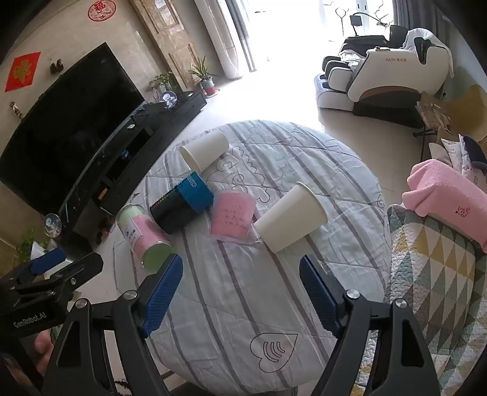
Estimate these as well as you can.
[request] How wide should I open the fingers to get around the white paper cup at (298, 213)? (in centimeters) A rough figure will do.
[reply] 6 centimeters
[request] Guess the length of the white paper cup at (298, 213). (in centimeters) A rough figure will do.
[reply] 9 centimeters
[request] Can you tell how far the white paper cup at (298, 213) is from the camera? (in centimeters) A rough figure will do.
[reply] 23 centimeters
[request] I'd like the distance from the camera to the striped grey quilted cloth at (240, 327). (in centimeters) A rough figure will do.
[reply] 23 centimeters
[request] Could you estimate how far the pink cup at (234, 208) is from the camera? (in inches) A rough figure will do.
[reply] 10 inches
